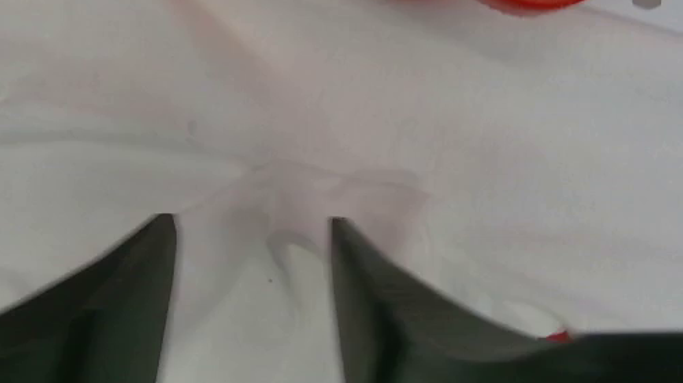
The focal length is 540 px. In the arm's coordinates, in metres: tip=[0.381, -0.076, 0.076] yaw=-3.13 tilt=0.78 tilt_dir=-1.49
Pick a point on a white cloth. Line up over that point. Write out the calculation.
White cloth: pixel (158, 63)
Going straight down, the gripper lands at: (269, 191)
Offset right in the image ≈ -0.043 m
Offset up in the image ≈ 0.051 m
Image right, in the arm's axes = (cos(yaw), sin(yaw)) = (cos(-3.13), sin(-3.13)) = (-1.000, -0.012)
Image up, in the arm's axes = (-sin(yaw), cos(yaw)) = (0.012, -1.000)
Move = offset right × image right + offset up × image up = -0.043 × (-1.000, -0.012) + 0.051 × (0.012, -1.000) = (0.044, -0.050) m
New position = tip + move = (0.381, -0.076) + (0.044, -0.050) = (0.425, -0.126) m
Length of the move = √(0.044² + (-0.050)²) = 0.067 m
Lined up before the move (within 0.02 m)? 0.067 ≥ 0.02, so no
